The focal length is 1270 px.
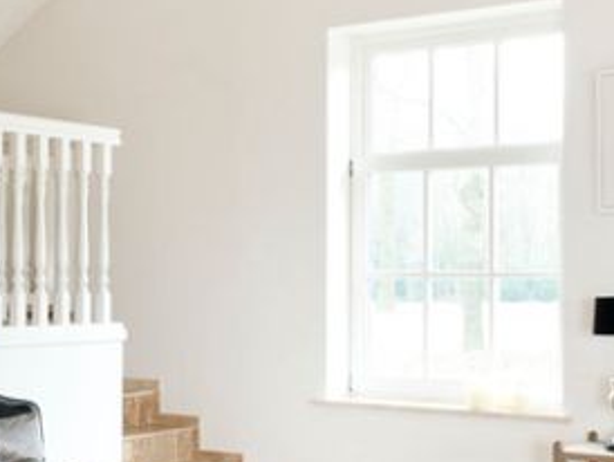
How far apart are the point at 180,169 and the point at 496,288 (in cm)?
183

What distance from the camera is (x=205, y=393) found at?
6.76 metres

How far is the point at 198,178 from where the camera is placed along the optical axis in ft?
22.3

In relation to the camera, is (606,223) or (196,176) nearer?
(606,223)

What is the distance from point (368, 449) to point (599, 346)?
1246mm

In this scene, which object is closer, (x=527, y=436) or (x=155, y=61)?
(x=527, y=436)

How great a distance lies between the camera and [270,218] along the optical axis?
6.56m

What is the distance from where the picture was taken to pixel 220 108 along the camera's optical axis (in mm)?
6745

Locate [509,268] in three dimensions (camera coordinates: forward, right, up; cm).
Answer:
(611, 95, -18)

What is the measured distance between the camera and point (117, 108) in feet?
23.3

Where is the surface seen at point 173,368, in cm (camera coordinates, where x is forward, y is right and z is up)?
(687, -72, -75)

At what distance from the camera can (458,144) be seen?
6273 mm

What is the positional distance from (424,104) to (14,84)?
256 cm

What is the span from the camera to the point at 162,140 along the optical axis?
693cm

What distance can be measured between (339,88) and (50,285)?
5.81ft

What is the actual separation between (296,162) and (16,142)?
1522mm

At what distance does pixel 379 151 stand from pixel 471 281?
0.82 meters

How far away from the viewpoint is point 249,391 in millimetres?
6612

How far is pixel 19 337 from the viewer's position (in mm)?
5489

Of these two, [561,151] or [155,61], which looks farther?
[155,61]

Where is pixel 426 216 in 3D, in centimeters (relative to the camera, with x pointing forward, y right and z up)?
(633, 58, 7)
